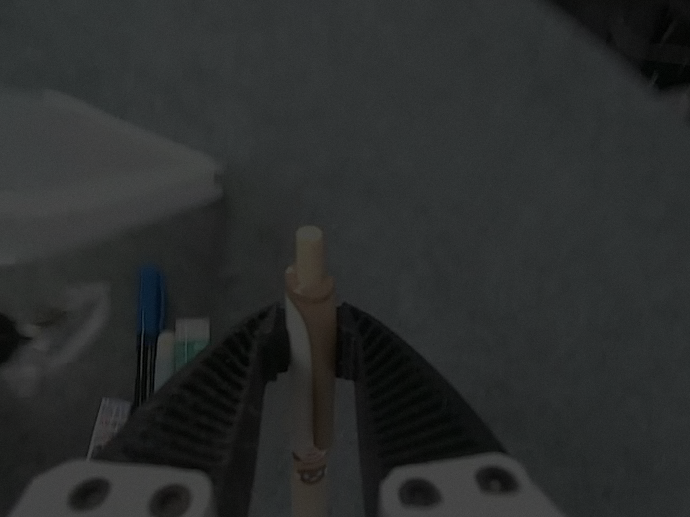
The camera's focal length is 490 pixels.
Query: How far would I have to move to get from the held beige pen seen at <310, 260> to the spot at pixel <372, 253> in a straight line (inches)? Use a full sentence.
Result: The estimated distance from the spot at pixel <372, 253> to the held beige pen seen at <310, 260> is 8.1 inches.
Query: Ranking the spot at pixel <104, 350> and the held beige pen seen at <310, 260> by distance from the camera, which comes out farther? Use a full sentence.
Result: Of the spot at pixel <104, 350> and the held beige pen seen at <310, 260>, the camera is farther from the spot at pixel <104, 350>.
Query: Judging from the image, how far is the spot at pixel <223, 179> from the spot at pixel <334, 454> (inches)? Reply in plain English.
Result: Straight-line distance, the spot at pixel <223, 179> to the spot at pixel <334, 454>: 7.2 inches.
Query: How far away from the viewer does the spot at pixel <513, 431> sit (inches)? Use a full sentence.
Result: The spot at pixel <513, 431> is at a depth of 12.4 inches.
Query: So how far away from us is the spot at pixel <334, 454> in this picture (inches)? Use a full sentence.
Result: The range from the camera to the spot at pixel <334, 454> is 11.5 inches.
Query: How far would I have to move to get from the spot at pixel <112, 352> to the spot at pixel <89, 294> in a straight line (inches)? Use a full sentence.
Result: The distance separating the spot at pixel <112, 352> and the spot at pixel <89, 294> is roughly 1.4 inches.
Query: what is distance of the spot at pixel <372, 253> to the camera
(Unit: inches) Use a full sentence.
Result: The spot at pixel <372, 253> lies at roughly 12.8 inches from the camera.
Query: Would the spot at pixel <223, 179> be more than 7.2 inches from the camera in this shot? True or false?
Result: true
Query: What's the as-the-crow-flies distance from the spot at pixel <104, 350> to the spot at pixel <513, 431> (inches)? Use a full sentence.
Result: The straight-line distance between the spot at pixel <104, 350> and the spot at pixel <513, 431> is 9.9 inches.
